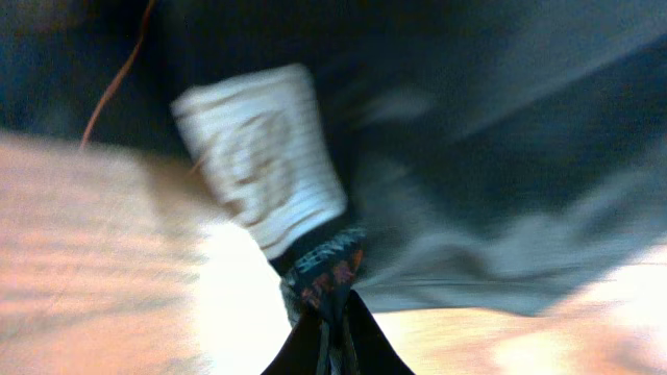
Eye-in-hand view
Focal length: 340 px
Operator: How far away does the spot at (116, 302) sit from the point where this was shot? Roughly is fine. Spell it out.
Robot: ten centimetres
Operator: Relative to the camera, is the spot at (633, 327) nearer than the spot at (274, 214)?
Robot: no
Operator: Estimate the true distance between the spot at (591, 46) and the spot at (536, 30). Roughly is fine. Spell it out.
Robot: two centimetres
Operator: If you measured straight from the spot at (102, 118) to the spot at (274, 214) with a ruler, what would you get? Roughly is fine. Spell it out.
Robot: five centimetres
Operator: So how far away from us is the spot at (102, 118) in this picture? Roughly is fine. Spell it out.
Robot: eight centimetres
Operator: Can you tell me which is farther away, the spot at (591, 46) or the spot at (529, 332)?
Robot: the spot at (529, 332)
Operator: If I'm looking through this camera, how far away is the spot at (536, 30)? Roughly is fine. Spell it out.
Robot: nine centimetres
